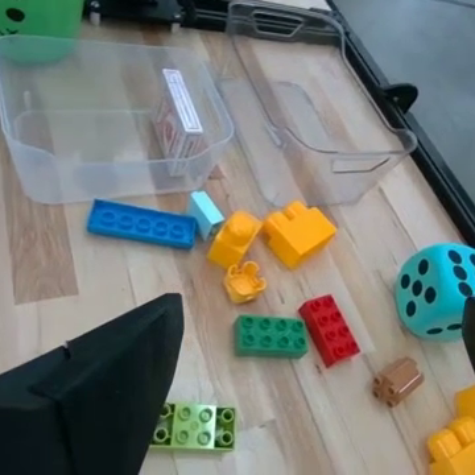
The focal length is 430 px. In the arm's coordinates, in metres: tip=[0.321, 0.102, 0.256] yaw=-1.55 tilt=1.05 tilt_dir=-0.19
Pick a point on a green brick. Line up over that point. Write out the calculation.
Green brick: at (268, 335)
Going straight down, the gripper lands: below the picture
Error right in the picture ≈ 0.066 m
Error up in the picture ≈ 0.114 m
Picture right, in the arm's axes = (cos(yaw), sin(yaw)) = (cos(-1.55), sin(-1.55)) = (0.021, -1.000)
Picture up, in the arm's axes = (-sin(yaw), cos(yaw)) = (1.000, 0.021)
Move = error right × picture right + error up × picture up = 0.066 × (0.021, -1.000) + 0.114 × (1.000, 0.021) = (0.115, -0.064) m
Goal = tip + move = (0.321, 0.102) + (0.115, -0.064) = (0.436, 0.038) m
Distance to move = √(0.115² + (-0.064)²) = 0.132 m
Lined up before the move (within 0.02 m)? 0.132 ≥ 0.02, so no
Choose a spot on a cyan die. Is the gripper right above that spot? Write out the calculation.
Cyan die: at (447, 275)
Going straight down, the gripper lands: below the picture
Error right in the picture ≈ 0.236 m
Error up in the picture ≈ 0.181 m
Picture right, in the arm's axes = (cos(yaw), sin(yaw)) = (cos(-1.55), sin(-1.55)) = (0.021, -1.000)
Picture up, in the arm's axes = (-sin(yaw), cos(yaw)) = (1.000, 0.021)
Move = error right × picture right + error up × picture up = 0.236 × (0.021, -1.000) + 0.181 × (1.000, 0.021) = (0.186, -0.232) m
Goal = tip + move = (0.321, 0.102) + (0.186, -0.232) = (0.507, -0.130) m
Distance to move = √(0.186² + (-0.232)²) = 0.297 m
Lined up (within 0.02 m)? 0.297 ≥ 0.02, so no
